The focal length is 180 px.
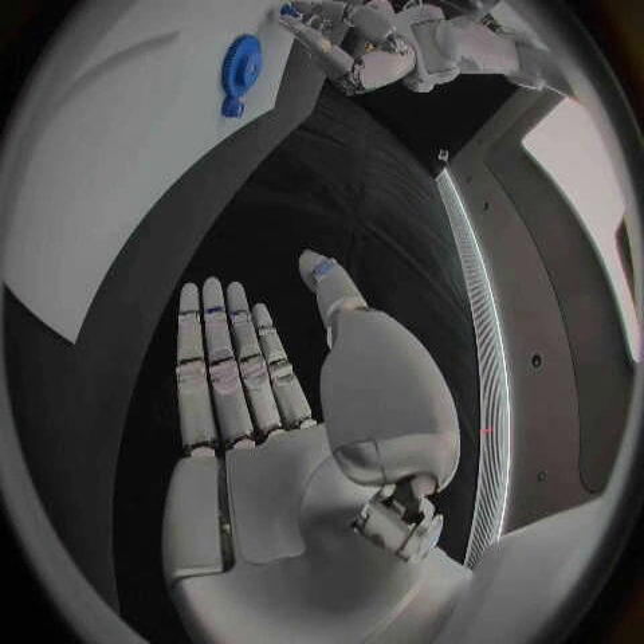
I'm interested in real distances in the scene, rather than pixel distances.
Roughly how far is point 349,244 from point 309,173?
1.372 ft

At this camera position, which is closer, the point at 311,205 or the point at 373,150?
the point at 311,205

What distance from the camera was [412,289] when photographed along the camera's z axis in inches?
41.25

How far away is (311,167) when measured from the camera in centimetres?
93.3

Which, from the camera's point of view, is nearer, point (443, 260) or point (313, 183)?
point (313, 183)

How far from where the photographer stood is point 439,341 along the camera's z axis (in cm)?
104.7

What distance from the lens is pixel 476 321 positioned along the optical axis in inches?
55.84

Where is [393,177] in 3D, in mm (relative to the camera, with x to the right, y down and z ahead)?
(757, -1131, 1468)

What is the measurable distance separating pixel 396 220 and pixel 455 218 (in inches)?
66.66

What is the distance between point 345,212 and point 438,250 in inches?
43.72

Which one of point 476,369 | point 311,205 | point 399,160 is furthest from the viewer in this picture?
point 399,160

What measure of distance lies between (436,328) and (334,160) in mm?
1182

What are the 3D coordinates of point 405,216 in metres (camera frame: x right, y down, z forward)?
(0.745, -0.701, 1.307)

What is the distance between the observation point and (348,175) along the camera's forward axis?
1103 millimetres

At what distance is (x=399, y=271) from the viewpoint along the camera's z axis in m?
1.028

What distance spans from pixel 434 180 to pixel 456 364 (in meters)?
2.749

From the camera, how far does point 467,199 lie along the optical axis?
70.46 inches

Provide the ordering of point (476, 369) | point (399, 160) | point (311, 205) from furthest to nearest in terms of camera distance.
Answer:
point (399, 160)
point (476, 369)
point (311, 205)

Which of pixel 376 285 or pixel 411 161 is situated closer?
pixel 376 285

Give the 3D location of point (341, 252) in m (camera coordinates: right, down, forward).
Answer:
(0.121, -0.269, 0.856)

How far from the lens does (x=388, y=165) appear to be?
1514 millimetres

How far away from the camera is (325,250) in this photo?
2.666 ft

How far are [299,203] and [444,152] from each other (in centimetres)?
308.9
